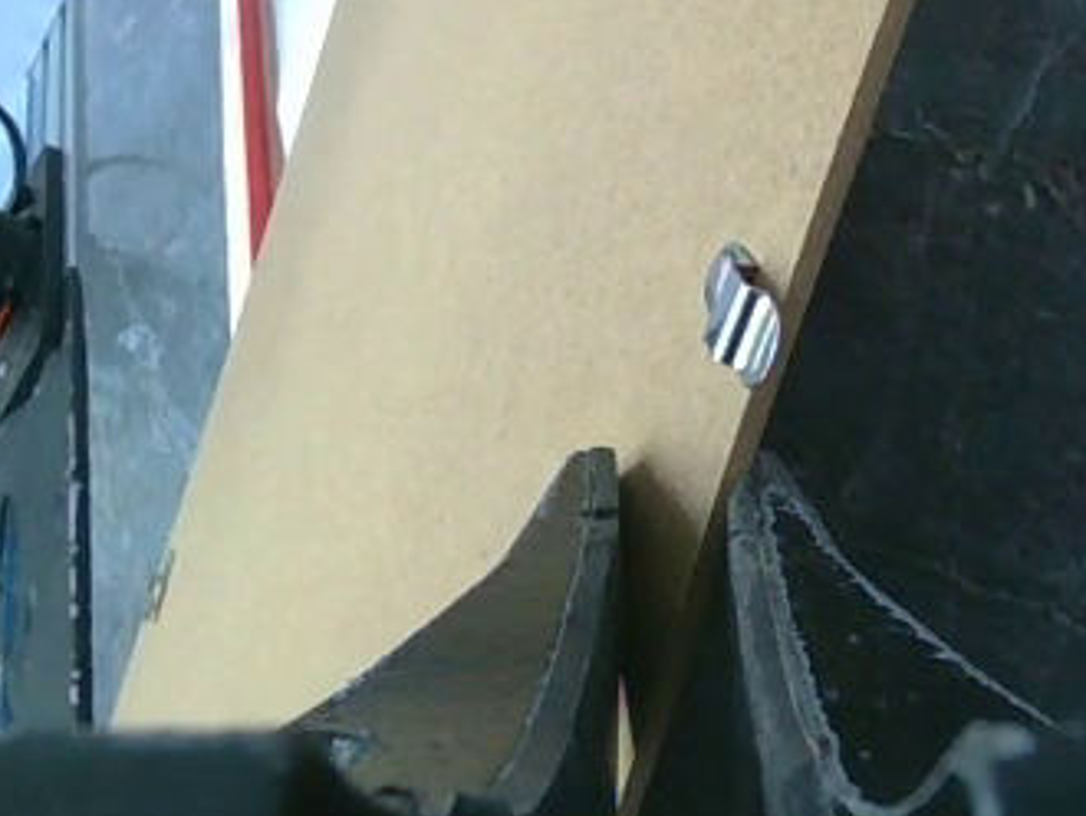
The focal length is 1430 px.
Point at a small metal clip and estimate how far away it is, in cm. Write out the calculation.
Location: (742, 304)
Edges: (743, 251), (743, 383)
Apparent span = 383 - 251 = 132 px
Actual span ~ 1.3 cm
Distance from the camera = focal length * actual span / apparent span = 1430 * 1.3 / 132 = 14.1 cm
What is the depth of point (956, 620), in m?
0.208
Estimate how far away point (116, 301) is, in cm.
63.2
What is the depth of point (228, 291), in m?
0.505
